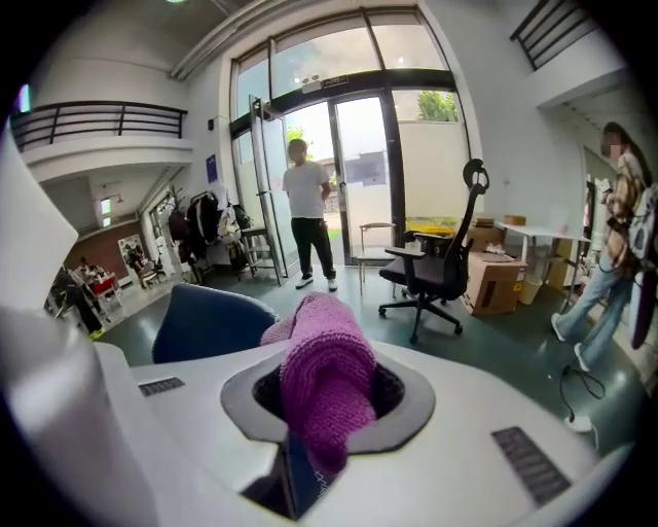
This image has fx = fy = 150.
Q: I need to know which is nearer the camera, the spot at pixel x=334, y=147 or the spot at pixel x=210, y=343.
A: the spot at pixel x=210, y=343
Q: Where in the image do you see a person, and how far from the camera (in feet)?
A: x=308, y=212, 4.9 feet
